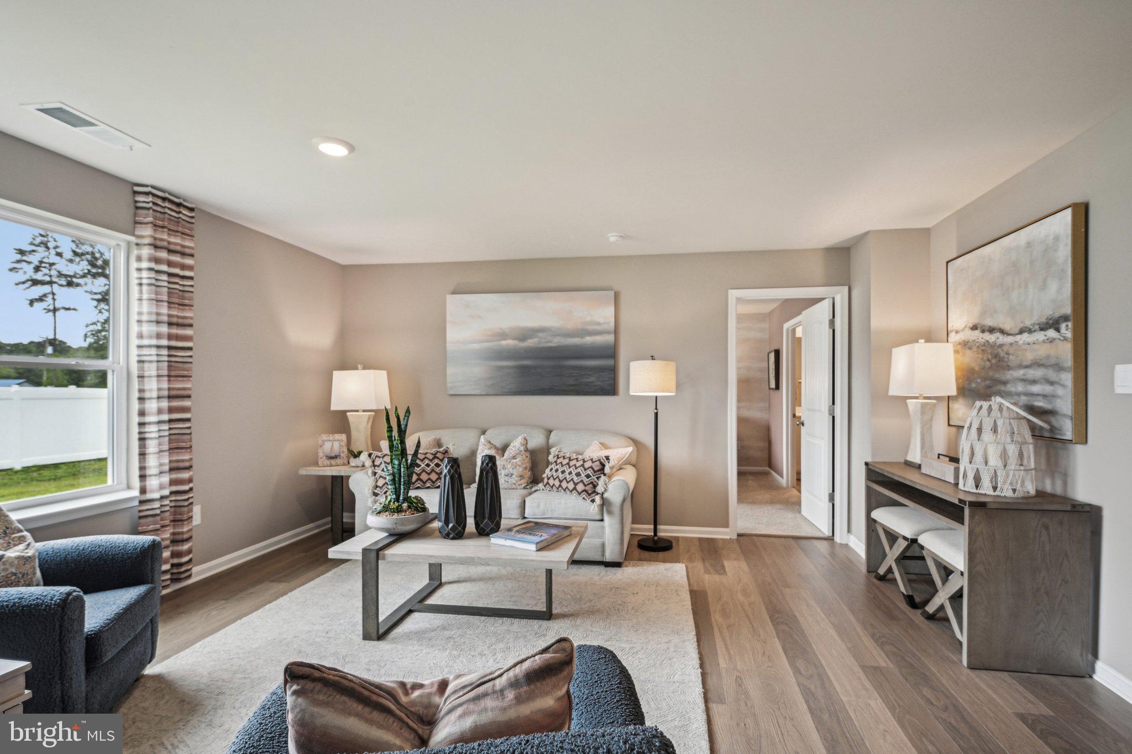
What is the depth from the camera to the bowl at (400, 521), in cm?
291.9
